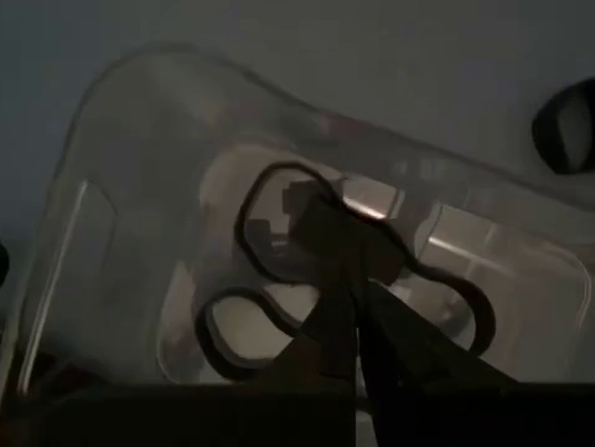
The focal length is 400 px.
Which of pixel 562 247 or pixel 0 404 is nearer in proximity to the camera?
pixel 0 404

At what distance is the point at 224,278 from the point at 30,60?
15.6 cm

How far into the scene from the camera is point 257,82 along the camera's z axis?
0.712 feet

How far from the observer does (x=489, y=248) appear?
0.710ft

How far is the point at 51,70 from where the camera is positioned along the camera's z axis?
8.70 inches

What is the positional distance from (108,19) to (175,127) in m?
0.066

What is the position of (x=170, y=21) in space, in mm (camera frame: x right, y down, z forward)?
(-67, -107, 217)

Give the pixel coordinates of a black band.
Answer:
[258, 232]

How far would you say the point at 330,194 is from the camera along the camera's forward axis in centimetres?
21.8

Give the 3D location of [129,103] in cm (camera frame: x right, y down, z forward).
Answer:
(-9.0, -6.4, 22.1)

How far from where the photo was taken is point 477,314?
212 mm

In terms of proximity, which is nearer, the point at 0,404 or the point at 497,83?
the point at 0,404

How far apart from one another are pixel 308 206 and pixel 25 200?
0.507 feet

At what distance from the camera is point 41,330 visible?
0.231 m

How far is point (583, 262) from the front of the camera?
0.215m

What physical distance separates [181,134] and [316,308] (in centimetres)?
16.5

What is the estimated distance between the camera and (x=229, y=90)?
218 mm
